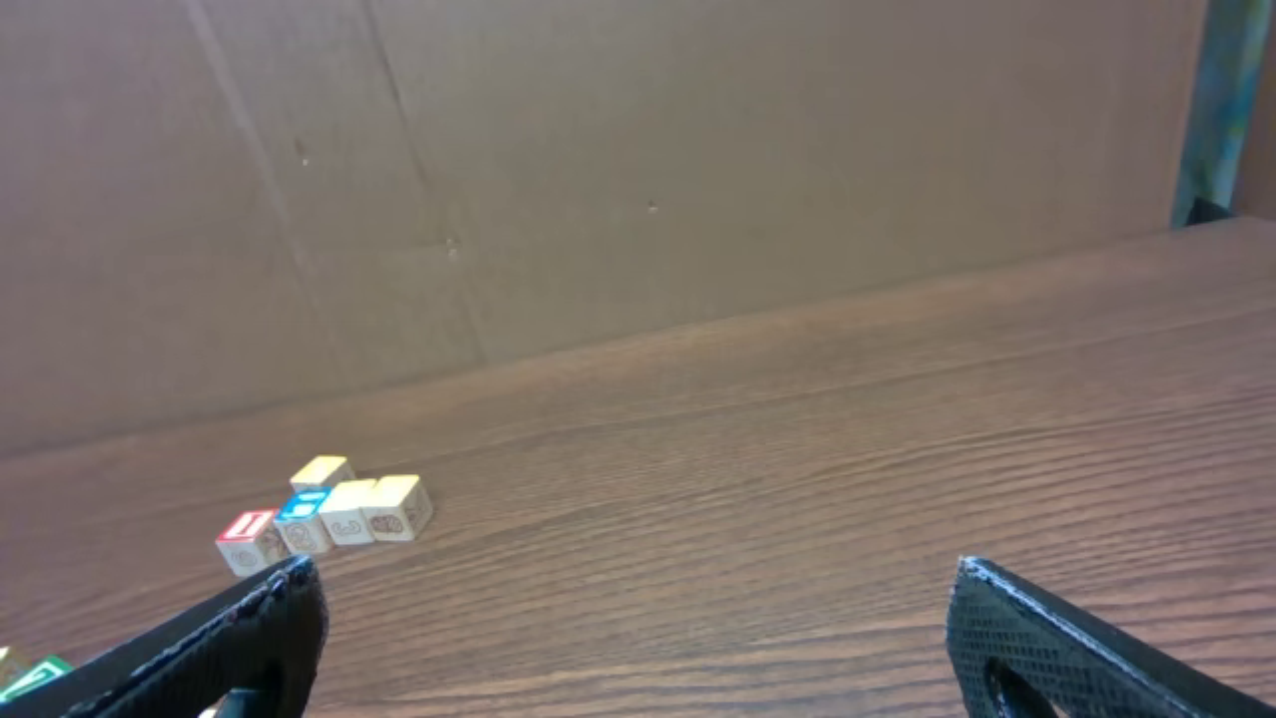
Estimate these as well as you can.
Let's figure out how wide the pale block at <395, 507> is. -> 4.2 centimetres, roughly.
